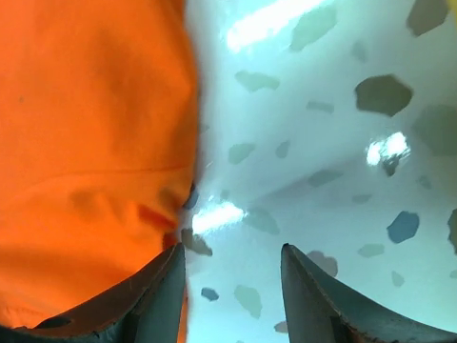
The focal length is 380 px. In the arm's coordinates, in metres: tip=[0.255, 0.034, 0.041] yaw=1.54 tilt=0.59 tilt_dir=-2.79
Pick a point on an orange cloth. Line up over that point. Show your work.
Orange cloth: at (61, 92)
Going straight down, the gripper lands at: (249, 224)
Error right in the image: about -0.080 m
Error up in the image: about 0.061 m
Image right, in the arm's axes = (cos(yaw), sin(yaw)) = (cos(1.54), sin(1.54)) = (0.031, 1.000)
Image up, in the arm's axes = (-sin(yaw), cos(yaw)) = (-1.000, 0.031)
Move = error right * image right + error up * image up = -0.080 * (0.031, 1.000) + 0.061 * (-1.000, 0.031) = (-0.063, -0.078) m
Target = tip + move = (0.255, 0.034) + (-0.063, -0.078) = (0.192, -0.044) m
Distance to move = sqrt((-0.063)^2 + (-0.078)^2) = 0.100 m
Lined up already (within 0.02 m)? 0.100 >= 0.02, so no
